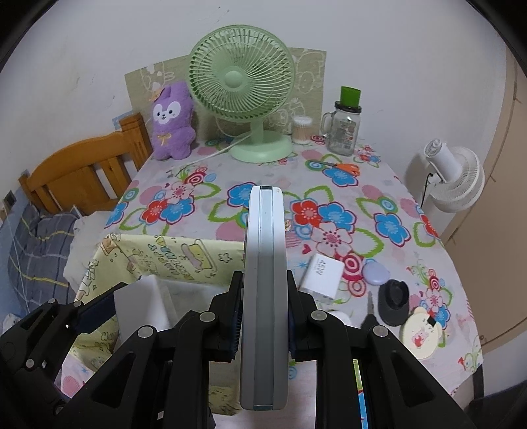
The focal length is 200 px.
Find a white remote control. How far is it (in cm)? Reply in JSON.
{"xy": [263, 251], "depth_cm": 9.9}
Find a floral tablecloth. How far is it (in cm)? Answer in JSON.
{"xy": [230, 175], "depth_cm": 44.3}
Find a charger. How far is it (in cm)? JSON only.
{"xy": [138, 307], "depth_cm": 10.4}
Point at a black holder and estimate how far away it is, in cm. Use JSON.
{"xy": [393, 302], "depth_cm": 21.9}
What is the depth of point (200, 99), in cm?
35.5
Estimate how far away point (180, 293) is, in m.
0.24
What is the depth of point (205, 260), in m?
0.21
